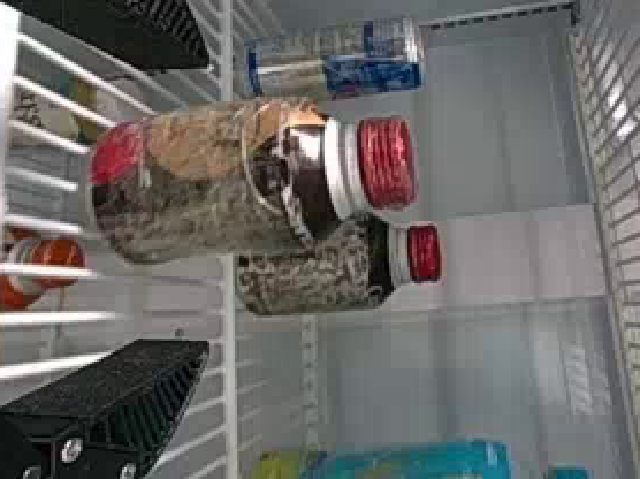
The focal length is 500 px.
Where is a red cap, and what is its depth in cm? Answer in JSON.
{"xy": [387, 160], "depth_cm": 19.6}
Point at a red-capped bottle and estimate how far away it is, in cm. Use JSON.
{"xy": [337, 277], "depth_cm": 30.6}
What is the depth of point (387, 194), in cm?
20.0
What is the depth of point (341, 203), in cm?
19.9
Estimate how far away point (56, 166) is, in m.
0.540
